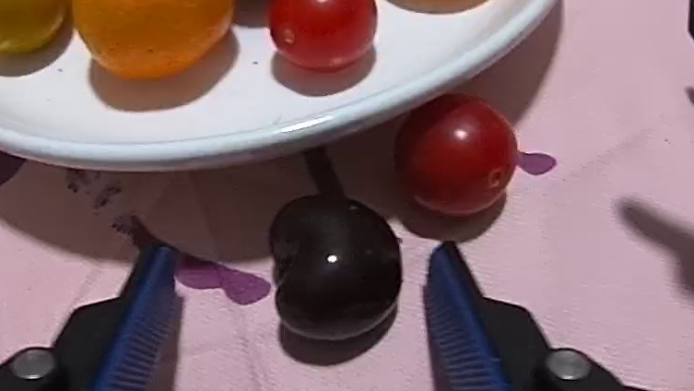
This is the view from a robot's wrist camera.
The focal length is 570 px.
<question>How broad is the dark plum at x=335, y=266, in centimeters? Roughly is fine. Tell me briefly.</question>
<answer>Width-wise, the dark plum at x=335, y=266 comes in at 3 cm.</answer>
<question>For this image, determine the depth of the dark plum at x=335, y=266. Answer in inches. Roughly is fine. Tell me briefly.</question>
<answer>The depth of the dark plum at x=335, y=266 is 4 in.</answer>
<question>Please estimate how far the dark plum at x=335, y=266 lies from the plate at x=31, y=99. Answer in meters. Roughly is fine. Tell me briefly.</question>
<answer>Between the dark plum at x=335, y=266 and the plate at x=31, y=99, the distance is 0.11 m.</answer>
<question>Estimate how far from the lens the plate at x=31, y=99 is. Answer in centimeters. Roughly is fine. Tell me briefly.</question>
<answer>Measured from the camera, the plate at x=31, y=99 is 16 cm away.</answer>
